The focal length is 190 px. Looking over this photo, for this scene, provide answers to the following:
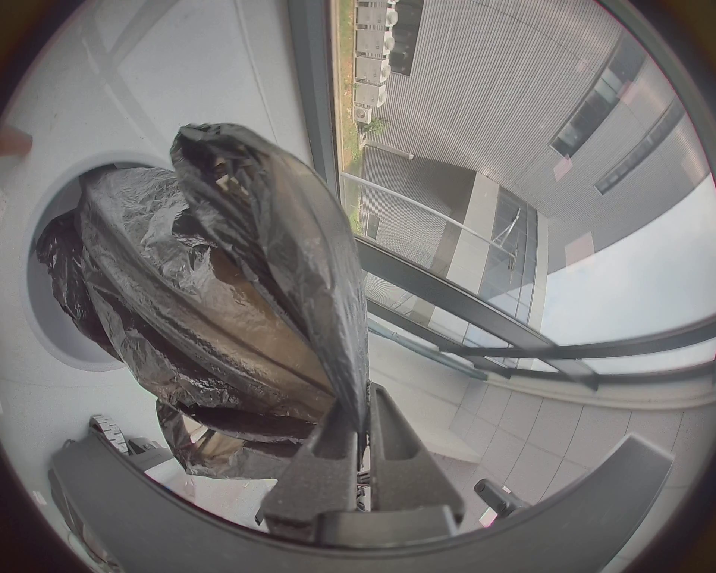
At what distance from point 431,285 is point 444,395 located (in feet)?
10.562

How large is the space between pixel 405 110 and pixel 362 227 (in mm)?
681

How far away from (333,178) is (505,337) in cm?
142.6

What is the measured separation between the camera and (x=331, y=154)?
669mm

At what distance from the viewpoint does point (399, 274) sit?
1.220 meters

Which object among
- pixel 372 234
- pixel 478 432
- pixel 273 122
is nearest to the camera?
pixel 273 122

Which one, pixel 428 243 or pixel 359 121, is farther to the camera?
pixel 428 243

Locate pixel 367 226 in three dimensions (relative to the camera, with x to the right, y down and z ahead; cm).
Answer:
(6.0, -33.7, 104.9)

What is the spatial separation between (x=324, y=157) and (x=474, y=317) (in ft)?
3.963

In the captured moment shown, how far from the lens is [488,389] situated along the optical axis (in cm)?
272.1

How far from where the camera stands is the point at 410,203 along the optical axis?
76.6 centimetres

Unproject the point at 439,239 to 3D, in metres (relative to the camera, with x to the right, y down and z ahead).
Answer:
(0.398, -0.231, 0.885)

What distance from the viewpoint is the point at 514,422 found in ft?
6.013

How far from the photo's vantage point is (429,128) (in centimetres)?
45.5

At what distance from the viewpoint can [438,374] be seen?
3.238 meters

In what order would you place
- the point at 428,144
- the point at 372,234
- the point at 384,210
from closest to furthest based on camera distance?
the point at 428,144
the point at 384,210
the point at 372,234

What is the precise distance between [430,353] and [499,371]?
47.94 inches

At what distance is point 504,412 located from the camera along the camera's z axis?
2103mm

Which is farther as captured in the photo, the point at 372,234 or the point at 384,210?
the point at 372,234

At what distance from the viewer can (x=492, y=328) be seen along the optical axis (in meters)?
1.114

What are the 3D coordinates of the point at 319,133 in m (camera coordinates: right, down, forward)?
(-0.124, -0.511, 0.535)

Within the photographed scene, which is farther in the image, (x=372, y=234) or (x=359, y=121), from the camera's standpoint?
(x=372, y=234)

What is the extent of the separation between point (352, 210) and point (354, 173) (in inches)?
9.12
